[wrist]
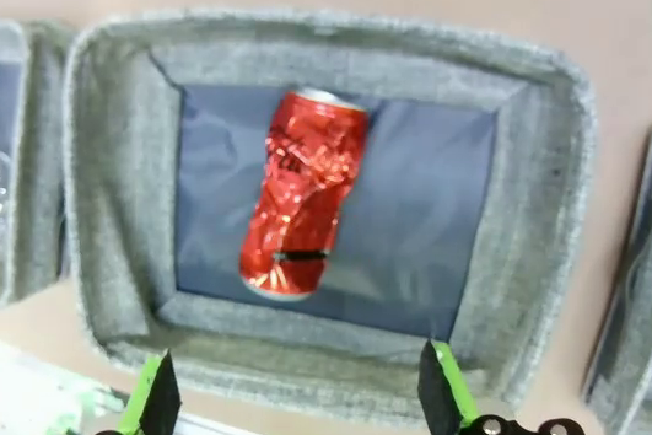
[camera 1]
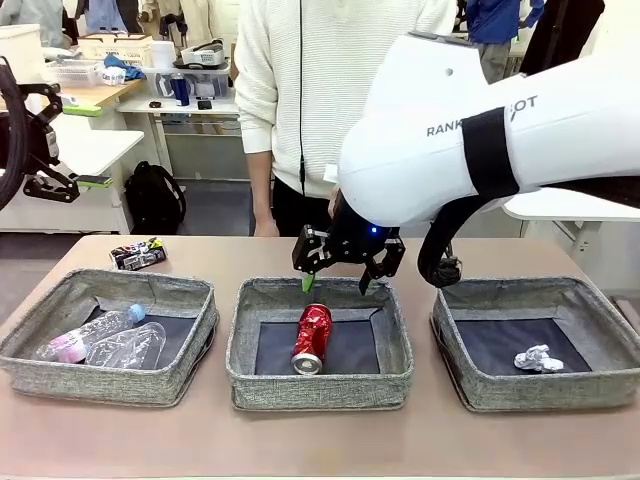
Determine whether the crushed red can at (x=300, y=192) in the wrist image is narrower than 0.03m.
No

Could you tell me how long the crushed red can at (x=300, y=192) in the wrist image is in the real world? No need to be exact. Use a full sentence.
At its longest, the crushed red can at (x=300, y=192) in the wrist image measures roughly 0.12m.

